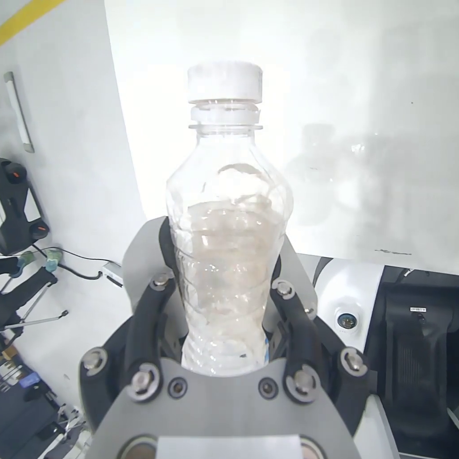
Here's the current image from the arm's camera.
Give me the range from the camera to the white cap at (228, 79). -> 7.8 cm
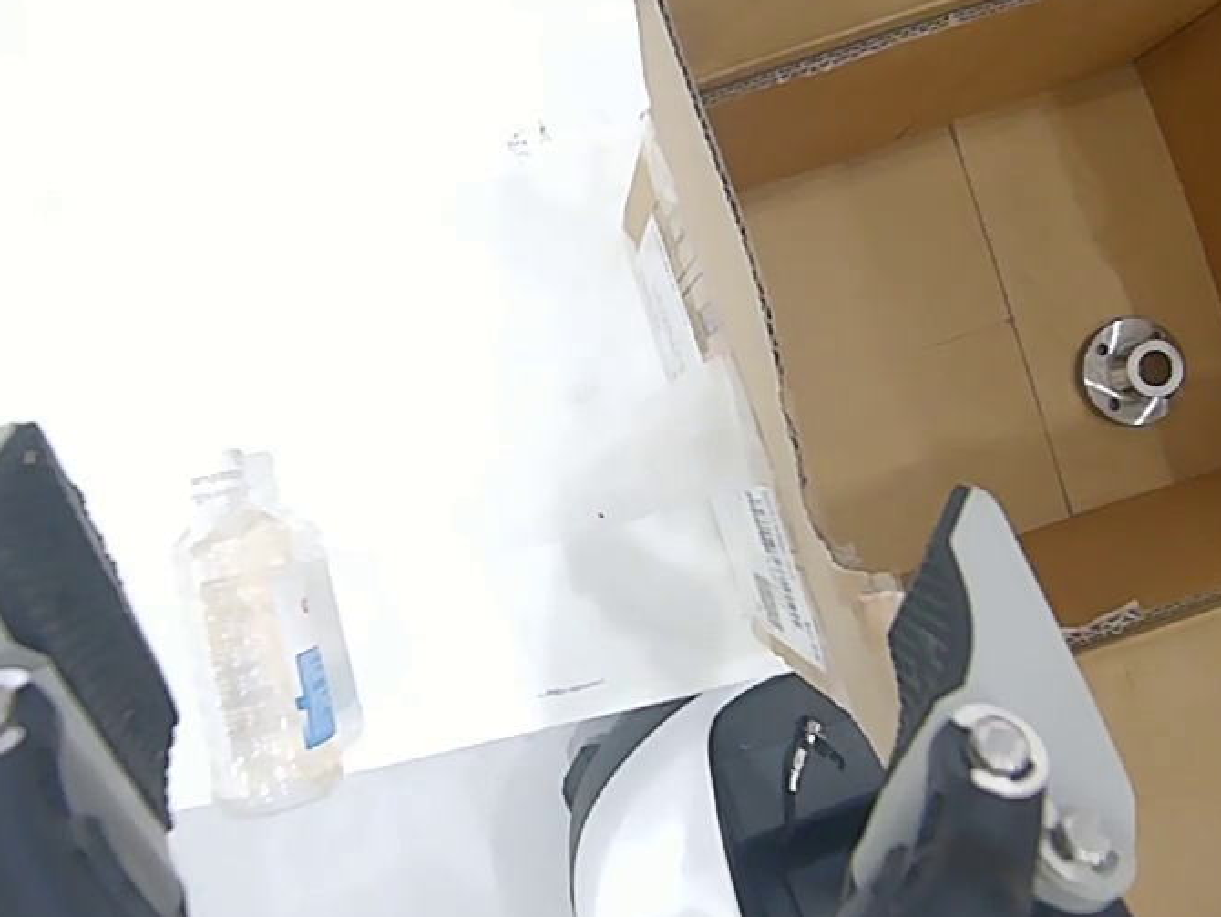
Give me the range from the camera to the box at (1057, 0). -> 32.3 cm
